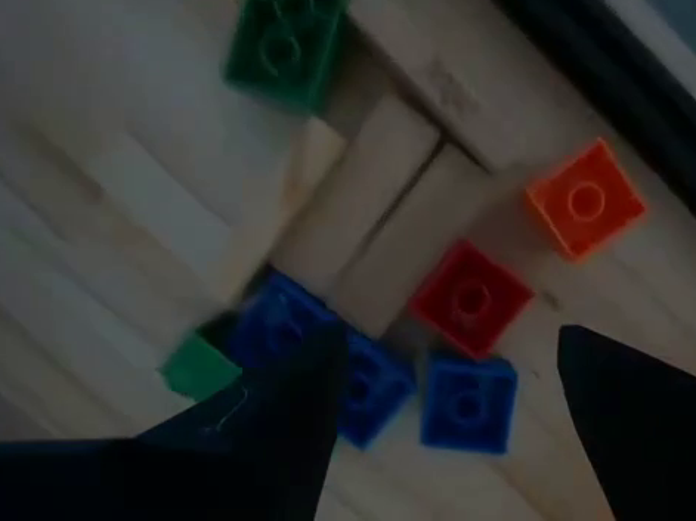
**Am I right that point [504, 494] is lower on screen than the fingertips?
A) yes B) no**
A) yes

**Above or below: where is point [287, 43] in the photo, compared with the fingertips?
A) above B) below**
A) above

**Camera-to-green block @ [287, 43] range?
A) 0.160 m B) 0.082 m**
A) 0.160 m

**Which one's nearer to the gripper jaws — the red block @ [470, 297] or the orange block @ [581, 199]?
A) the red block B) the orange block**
A) the red block

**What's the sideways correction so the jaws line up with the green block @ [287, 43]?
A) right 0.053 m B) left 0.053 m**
B) left 0.053 m

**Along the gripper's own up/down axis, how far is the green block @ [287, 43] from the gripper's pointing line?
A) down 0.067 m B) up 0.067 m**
B) up 0.067 m

